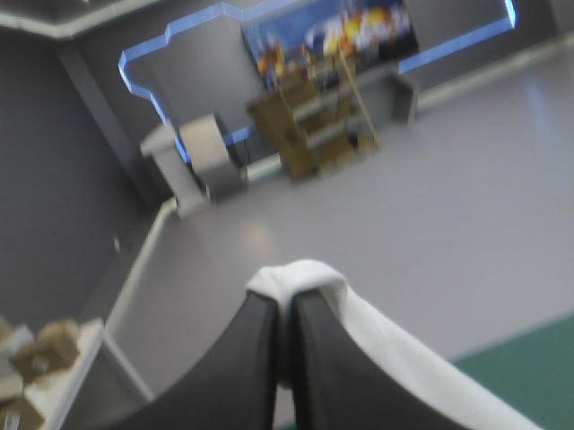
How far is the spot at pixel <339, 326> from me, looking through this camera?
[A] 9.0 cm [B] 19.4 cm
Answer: [A] 9.0 cm
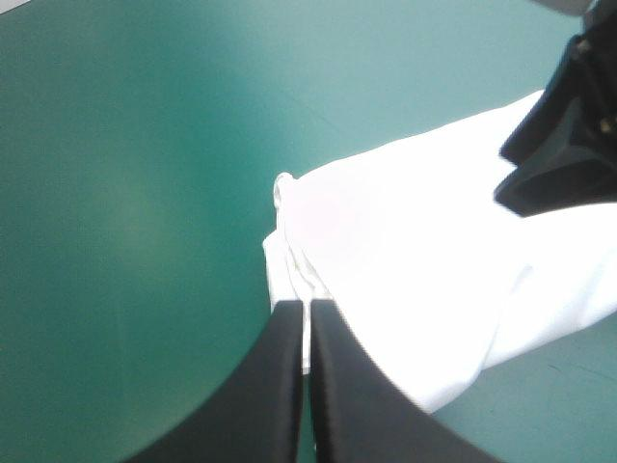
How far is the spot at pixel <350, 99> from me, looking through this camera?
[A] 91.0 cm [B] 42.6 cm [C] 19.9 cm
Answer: [B] 42.6 cm
